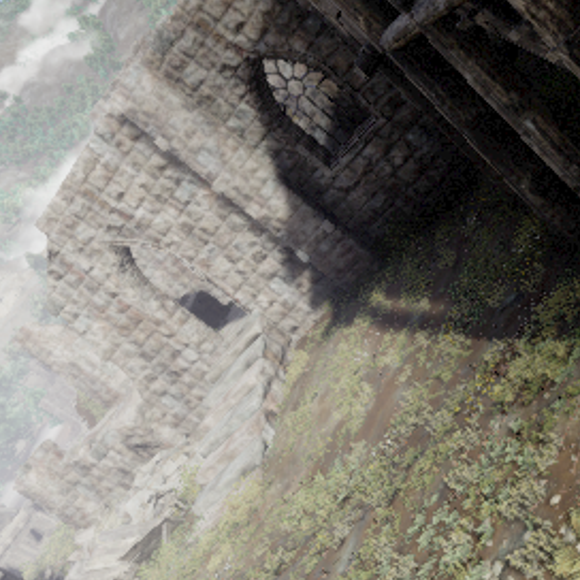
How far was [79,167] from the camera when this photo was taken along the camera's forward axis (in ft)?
60.7

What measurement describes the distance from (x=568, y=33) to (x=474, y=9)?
1.12 meters

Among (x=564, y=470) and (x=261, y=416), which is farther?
(x=261, y=416)

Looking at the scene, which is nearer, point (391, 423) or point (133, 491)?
point (391, 423)

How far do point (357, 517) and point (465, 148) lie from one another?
6.02m

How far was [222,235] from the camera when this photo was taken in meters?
18.3

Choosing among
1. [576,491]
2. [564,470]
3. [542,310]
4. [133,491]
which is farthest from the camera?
[133,491]

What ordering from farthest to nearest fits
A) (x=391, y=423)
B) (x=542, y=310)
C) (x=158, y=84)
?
(x=158, y=84) > (x=391, y=423) > (x=542, y=310)

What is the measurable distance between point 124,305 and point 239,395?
15.5 feet

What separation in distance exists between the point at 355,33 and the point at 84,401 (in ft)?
103

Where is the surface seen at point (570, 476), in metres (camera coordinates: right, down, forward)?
(2.61, 1.73, 6.14)

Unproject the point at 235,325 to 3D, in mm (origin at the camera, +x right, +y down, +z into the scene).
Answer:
(-1415, 937, 20532)

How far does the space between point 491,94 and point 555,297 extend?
3.20m

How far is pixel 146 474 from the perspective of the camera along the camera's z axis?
74.6ft

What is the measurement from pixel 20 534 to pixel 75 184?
36.3 meters

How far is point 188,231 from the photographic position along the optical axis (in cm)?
1859

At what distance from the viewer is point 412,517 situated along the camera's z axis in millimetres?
7992

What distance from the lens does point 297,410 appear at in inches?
637

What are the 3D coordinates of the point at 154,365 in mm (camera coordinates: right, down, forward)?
(-3751, 2108, 21350)

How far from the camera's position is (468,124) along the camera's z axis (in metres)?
8.70

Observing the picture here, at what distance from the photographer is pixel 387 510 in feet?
28.9

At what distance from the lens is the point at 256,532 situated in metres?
14.0

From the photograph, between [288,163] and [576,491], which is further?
[288,163]
